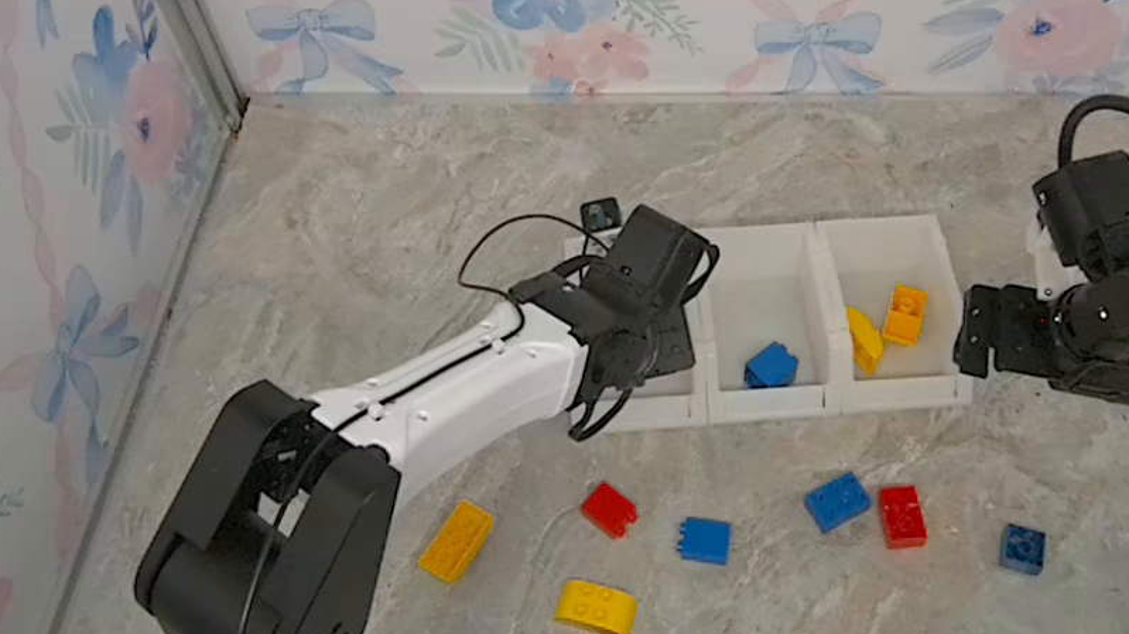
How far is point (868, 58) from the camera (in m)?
1.23
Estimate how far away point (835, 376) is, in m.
0.94
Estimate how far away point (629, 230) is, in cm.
72.8
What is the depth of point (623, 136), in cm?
120.5
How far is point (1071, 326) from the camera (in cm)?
71.8
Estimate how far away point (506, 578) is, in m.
0.88
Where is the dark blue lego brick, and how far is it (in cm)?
(1023, 549), 88.7 cm
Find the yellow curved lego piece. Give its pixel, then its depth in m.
(866, 333), 1.002 m
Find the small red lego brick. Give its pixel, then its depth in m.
(611, 509), 0.916 m
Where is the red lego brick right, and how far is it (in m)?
(905, 528), 0.891 m
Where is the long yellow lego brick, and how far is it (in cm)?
(469, 525), 89.0 cm
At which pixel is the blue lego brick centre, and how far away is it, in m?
(700, 540), 0.906 m
